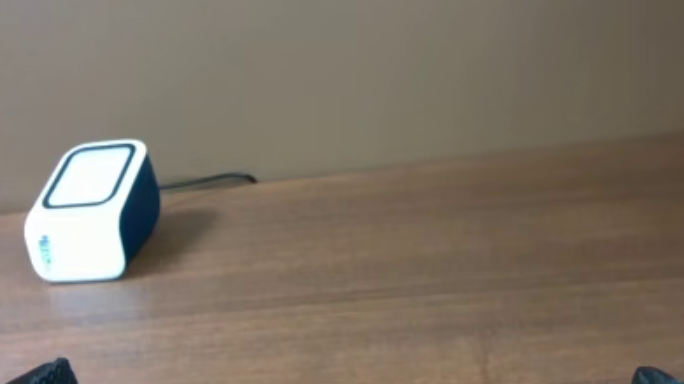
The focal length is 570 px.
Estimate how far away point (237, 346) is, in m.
0.392
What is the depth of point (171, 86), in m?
0.604
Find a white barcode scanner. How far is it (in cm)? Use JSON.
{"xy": [97, 211], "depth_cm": 48.2}
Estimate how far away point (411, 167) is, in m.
0.627
